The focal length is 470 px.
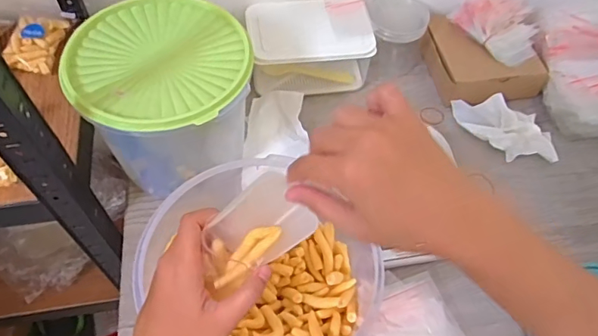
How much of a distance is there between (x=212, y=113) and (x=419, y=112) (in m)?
0.378

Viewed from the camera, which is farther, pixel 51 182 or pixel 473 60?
pixel 473 60

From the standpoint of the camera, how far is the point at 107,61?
53.4cm

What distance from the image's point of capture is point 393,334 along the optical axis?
535 millimetres

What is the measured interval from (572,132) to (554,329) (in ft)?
1.735

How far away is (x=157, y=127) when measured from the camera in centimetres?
47.9

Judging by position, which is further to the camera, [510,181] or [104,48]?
[510,181]

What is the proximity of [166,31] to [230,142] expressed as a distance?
0.165m

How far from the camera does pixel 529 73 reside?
720 millimetres

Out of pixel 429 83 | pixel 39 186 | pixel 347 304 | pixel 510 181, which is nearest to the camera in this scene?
pixel 347 304

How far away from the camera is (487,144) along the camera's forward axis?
2.310 ft

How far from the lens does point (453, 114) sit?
73.8 centimetres

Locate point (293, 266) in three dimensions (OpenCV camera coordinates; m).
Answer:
(-0.006, 0.099, 0.472)

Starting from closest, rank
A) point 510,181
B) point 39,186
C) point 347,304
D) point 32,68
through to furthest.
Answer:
point 347,304, point 39,186, point 32,68, point 510,181

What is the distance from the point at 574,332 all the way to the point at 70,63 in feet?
1.735

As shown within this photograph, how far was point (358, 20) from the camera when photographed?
71.4 cm

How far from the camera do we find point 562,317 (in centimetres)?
28.0

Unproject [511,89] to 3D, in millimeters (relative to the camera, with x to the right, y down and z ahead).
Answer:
(327, -121, 720)

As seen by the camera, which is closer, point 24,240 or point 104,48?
point 104,48

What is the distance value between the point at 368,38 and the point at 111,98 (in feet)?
1.260

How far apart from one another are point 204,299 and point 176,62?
1.016 feet

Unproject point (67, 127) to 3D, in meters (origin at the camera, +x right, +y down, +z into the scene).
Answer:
(-0.289, -0.051, 0.585)

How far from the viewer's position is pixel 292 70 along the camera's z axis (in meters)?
0.771
